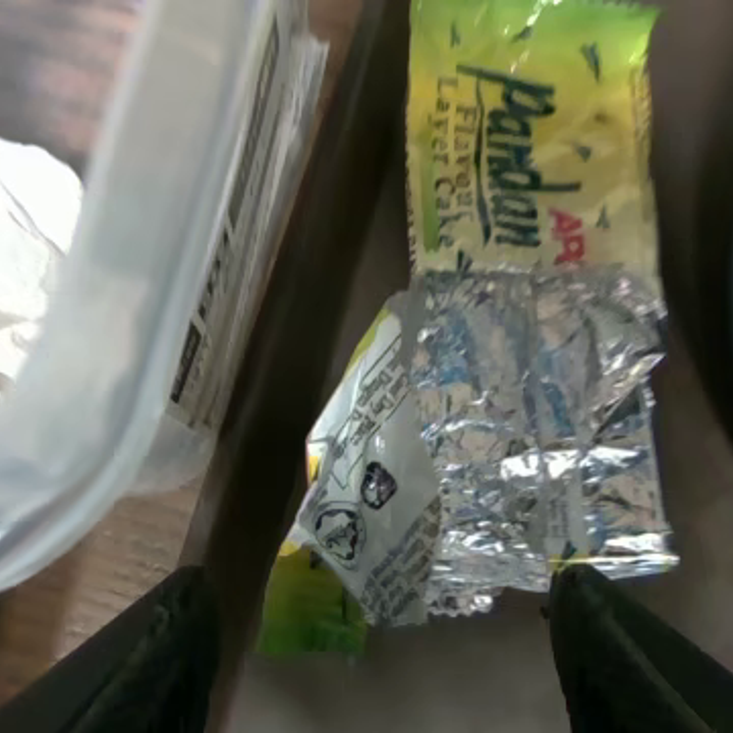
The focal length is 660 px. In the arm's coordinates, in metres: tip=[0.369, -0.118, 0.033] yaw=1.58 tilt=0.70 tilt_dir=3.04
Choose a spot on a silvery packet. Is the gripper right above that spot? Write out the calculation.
Silvery packet: pixel (540, 440)
Spot straight below the gripper: (372, 601)
Error right in the picture ≈ 0.035 m
Error up in the picture ≈ 0.028 m
Picture right, in the arm's axes = (cos(yaw), sin(yaw)) = (cos(1.58), sin(1.58)) = (-0.009, 1.000)
Picture up, in the arm's axes = (-sin(yaw), cos(yaw)) = (-1.000, -0.009)
Move = error right × picture right + error up × picture up = 0.035 × (-0.009, 1.000) + 0.028 × (-1.000, -0.009) = (-0.028, 0.035) m
Target = tip + move = (0.369, -0.118) + (-0.028, 0.035) = (0.341, -0.083) m
Length of the move = √((-0.028)² + 0.035²) = 0.045 m
Lined up (within 0.02 m)? 0.045 ≥ 0.02, so no
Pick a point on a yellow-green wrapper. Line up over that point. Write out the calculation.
Yellow-green wrapper: pixel (526, 133)
Spot straight below the gripper: (372, 601)
Error right in the picture ≈ 0.036 m
Error up in the picture ≈ 0.096 m
Picture right, in the arm's axes = (cos(yaw), sin(yaw)) = (cos(1.58), sin(1.58)) = (-0.009, 1.000)
Picture up, in the arm's axes = (-sin(yaw), cos(yaw)) = (-1.000, -0.009)
Move = error right × picture right + error up × picture up = 0.036 × (-0.009, 1.000) + 0.096 × (-1.000, -0.009) = (-0.096, 0.035) m
Target = tip + move = (0.369, -0.118) + (-0.096, 0.035) = (0.273, -0.083) m
Length of the move = √((-0.096)² + 0.035²) = 0.102 m
Lined up already (within 0.02 m)? 0.102 ≥ 0.02, so no
